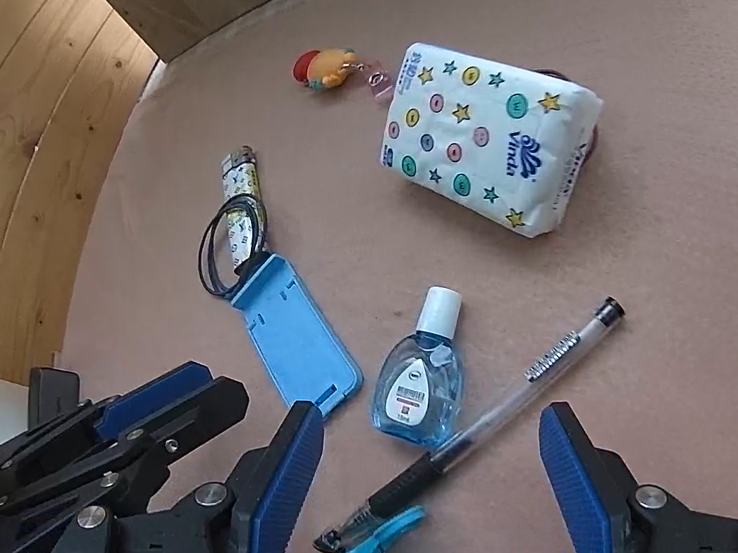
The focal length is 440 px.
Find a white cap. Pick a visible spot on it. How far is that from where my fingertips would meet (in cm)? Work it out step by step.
Where the fingertips would meet: pixel (432, 416), depth ~ 12.9 cm
White cap: pixel (440, 306), depth ~ 15.4 cm
Ahead = object depth - fingertip depth = 15.4 - 12.9 = 2.5 cm
Right of the fingertips ~ 0.3 cm
Down from the fingertips ~ -3.3 cm
Distance = sqrt(ahead**2 + right**2 + down**2) = sqrt(2.5**2 + 0.3**2 + (-3.3)**2) = 4.2 cm
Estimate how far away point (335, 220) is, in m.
0.199
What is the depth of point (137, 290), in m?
0.260
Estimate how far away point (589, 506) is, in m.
0.074
